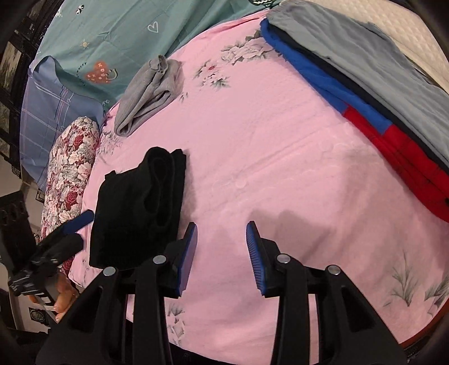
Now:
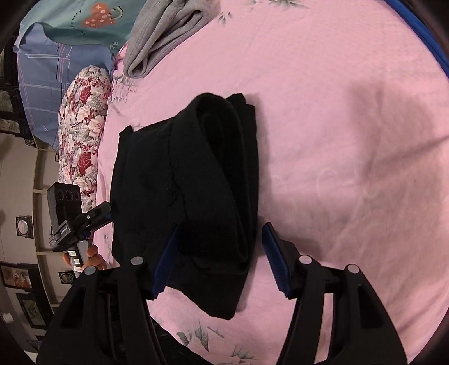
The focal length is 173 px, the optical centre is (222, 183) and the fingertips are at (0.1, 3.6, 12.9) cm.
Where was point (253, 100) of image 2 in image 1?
[186, 152]
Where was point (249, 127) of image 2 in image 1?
[179, 165]
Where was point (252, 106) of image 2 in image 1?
[185, 155]
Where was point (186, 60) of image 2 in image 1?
[156, 128]
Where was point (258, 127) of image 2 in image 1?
[187, 166]
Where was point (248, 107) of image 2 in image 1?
[182, 156]
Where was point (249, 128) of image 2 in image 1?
[179, 166]
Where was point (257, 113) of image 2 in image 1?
[187, 159]
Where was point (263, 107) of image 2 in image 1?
[191, 155]
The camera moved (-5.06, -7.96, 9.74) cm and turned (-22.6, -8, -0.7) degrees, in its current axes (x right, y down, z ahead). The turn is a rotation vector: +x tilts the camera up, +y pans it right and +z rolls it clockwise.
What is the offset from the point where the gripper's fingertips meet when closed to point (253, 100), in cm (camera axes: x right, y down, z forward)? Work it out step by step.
In image 1: (186, 152)
Lens distortion: too large to triangulate
Depth by eye ≈ 14.9 cm
Right of the camera ≈ 2.9 cm
Down from the camera ≈ -7.9 cm
From the fingertips = (right, down, depth) - fingertips = (2.9, -7.9, 14.9) - (0.1, 3.6, 12.9) = (2.8, -11.5, 2.0) cm
Is that point where the fingertips would close? no
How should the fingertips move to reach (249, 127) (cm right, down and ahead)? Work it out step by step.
In image 1: (179, 165)
Lens distortion: small
With the camera's turn undone = (179, 165) rotated by (22.6, 8, 0.7) degrees = (201, 90)
Shift in x = 201 - 249 = -48 px
Pixels from centre = 201 - 222 = -21 px
Depth = (focal length * move right - pixels from centre * move ahead) / shift = (173 * (-5.06) - (-21) * 9.74) / (-48) = (-875.38 - (-204.54)) / (-48) = -670.84 / (-48) = 14.0 cm
Right of the camera ≈ 2.3 cm
Down from the camera ≈ -4.8 cm
From the fingertips = (right, down, depth) - fingertips = (2.3, -4.8, 14.0) - (0.1, 3.6, 12.9) = (2.2, -8.4, 1.1) cm
Is that point where the fingertips would close? no
